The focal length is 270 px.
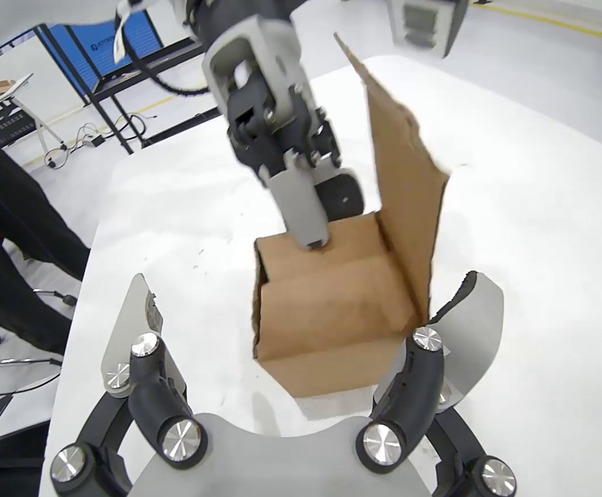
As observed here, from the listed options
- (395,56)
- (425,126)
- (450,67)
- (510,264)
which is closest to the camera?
(510,264)

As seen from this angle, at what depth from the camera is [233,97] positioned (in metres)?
0.141

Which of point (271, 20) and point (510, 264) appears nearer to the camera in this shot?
point (271, 20)

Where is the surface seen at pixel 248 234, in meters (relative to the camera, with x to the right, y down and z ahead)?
(-0.061, -0.013, 0.304)

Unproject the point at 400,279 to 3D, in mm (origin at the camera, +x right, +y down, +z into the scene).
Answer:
(48, 16, 137)

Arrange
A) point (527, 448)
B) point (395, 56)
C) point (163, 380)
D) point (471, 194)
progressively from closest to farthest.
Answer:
point (163, 380), point (527, 448), point (471, 194), point (395, 56)

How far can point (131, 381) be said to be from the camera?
0.239 ft

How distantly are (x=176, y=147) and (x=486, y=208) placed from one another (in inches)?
19.32

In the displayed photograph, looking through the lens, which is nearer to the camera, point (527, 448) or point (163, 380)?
point (163, 380)

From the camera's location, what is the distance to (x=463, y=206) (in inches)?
10.22

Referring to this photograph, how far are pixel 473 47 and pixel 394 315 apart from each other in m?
2.569

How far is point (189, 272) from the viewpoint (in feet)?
0.946

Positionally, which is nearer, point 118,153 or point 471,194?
point 471,194

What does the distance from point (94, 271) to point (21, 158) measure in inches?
137.52

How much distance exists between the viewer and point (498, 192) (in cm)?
26.0

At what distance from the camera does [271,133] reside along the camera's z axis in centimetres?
13.8

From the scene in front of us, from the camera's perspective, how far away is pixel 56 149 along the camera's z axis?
2532 millimetres

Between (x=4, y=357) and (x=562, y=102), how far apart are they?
9.240 feet

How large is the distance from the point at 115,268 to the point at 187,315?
139mm

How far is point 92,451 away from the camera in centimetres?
6.2

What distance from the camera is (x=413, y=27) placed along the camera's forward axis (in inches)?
5.75

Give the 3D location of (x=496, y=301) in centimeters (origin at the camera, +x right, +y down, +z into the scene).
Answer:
(5.8, 1.6, 8.2)

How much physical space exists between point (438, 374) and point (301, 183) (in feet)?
0.351
